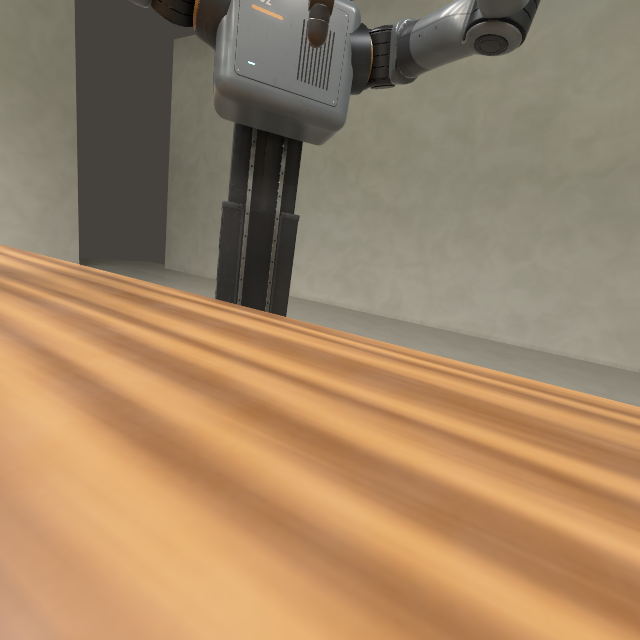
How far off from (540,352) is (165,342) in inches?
200.30

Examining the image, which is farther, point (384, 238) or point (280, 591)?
point (384, 238)

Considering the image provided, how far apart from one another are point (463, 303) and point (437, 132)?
2.565 metres

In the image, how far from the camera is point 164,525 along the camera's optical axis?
86 millimetres

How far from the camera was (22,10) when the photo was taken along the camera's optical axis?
4.261 m

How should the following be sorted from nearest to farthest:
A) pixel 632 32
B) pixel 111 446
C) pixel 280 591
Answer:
1. pixel 280 591
2. pixel 111 446
3. pixel 632 32

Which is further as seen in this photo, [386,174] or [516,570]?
[386,174]

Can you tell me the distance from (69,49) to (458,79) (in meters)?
5.972

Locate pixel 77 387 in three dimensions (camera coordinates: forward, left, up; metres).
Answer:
(0.150, 0.119, -0.033)

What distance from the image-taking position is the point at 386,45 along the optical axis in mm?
655

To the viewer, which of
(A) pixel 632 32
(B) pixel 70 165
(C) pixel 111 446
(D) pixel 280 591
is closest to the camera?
(D) pixel 280 591

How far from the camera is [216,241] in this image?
21.657ft

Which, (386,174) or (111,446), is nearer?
(111,446)

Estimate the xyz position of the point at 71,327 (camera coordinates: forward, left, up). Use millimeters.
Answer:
(231, 188, -6)

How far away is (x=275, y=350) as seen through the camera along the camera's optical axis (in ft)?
0.814

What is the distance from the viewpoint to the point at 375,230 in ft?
16.697

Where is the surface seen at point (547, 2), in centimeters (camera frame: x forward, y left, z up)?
(381.0, -284.1, 396.4)

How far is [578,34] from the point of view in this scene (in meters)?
3.724

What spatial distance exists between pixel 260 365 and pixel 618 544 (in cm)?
18.5

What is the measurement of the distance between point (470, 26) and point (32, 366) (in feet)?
2.301

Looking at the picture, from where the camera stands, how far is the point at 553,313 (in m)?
4.180

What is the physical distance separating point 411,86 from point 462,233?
7.695 feet

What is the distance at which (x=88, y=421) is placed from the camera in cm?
12.6
